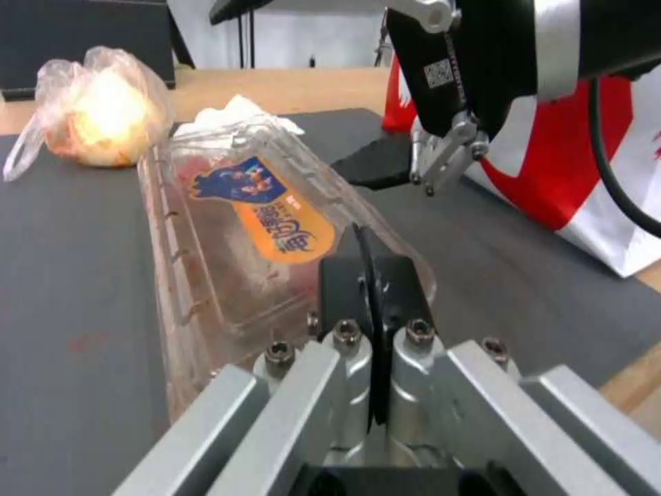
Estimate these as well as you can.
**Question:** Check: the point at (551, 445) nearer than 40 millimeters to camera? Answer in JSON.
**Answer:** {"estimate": false}

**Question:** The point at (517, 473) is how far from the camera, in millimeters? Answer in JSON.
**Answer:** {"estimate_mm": 63}

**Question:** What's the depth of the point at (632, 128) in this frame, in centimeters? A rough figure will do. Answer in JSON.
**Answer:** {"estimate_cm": 20}

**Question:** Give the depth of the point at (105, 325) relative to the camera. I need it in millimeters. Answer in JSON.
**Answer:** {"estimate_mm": 174}

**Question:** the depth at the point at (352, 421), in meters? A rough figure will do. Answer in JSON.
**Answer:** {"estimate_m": 0.09}

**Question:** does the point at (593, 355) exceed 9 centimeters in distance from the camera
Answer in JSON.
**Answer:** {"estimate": true}

